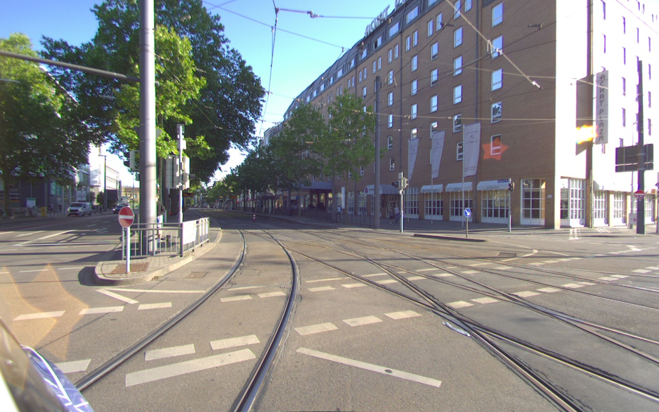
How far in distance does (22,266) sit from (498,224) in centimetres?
3099

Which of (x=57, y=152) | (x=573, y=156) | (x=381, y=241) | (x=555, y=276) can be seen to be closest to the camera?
(x=555, y=276)

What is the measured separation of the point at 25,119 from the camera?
1280 inches

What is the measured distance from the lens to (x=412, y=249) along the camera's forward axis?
1394cm

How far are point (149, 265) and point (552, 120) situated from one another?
2819 cm

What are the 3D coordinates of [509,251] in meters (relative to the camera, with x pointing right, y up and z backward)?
(7.26, -1.79, -13.45)

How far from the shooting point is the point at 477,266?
9.46 metres

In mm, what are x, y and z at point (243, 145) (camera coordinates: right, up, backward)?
(-9357, 6720, -39803)

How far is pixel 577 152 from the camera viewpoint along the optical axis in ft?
87.7

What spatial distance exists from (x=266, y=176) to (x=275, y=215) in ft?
17.6

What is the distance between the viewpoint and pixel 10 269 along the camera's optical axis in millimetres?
8646

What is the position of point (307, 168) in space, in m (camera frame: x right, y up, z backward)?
(-1.72, 3.67, -35.52)

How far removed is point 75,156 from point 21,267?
43.0 m

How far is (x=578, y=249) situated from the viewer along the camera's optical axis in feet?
49.0

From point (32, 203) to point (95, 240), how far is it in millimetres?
64027

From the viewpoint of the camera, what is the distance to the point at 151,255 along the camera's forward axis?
10.7 m

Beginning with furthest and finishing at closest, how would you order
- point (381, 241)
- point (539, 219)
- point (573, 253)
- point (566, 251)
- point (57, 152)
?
point (57, 152)
point (539, 219)
point (381, 241)
point (566, 251)
point (573, 253)

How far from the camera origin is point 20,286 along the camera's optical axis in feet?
22.1

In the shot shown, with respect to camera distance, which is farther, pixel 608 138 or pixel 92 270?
pixel 608 138

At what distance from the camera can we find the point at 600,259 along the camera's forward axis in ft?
37.4

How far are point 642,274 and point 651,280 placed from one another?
1095mm

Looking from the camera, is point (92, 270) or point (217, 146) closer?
point (92, 270)

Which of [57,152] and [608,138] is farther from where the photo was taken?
[57,152]
